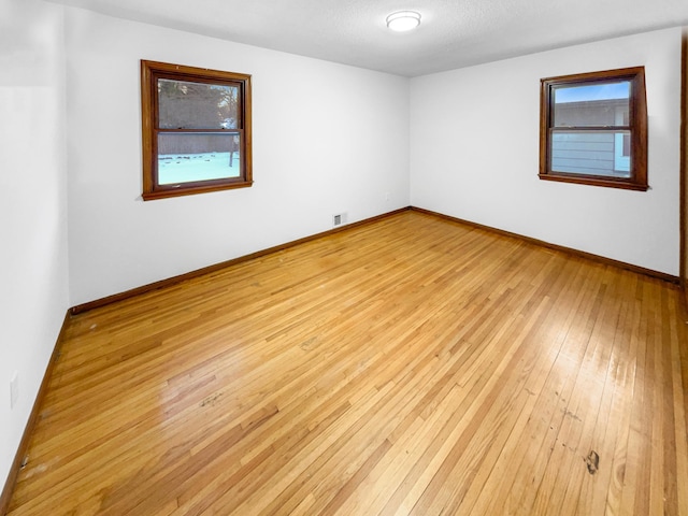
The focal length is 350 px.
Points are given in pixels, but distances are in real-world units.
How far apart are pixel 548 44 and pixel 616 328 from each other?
328 centimetres

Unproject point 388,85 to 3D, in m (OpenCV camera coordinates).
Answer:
(0.74, -2.85, 5.79)

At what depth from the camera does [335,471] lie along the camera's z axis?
1.53m

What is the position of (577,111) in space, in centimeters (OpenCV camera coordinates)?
(286, -180, 430)

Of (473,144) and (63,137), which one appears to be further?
(473,144)

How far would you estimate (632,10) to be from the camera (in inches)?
117

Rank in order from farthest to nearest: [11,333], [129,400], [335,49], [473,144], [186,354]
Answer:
[473,144], [335,49], [186,354], [129,400], [11,333]

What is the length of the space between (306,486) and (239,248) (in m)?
3.09

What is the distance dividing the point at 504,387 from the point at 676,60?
369 cm

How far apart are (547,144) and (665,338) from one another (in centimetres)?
287

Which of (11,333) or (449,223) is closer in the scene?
(11,333)

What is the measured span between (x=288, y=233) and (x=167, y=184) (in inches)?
64.0

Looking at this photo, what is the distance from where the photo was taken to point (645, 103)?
357 cm

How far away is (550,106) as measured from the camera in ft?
14.7

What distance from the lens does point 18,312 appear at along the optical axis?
1.67 meters

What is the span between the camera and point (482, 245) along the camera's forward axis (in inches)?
188

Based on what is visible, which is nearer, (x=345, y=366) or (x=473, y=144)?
(x=345, y=366)

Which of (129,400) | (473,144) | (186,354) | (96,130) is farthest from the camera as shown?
(473,144)

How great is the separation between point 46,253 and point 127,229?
1001mm

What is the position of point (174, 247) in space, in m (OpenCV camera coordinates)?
(-1.73, -0.10, 3.58)

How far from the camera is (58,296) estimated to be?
257 centimetres

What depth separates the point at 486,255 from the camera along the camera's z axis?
4391mm

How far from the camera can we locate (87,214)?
2.97 m
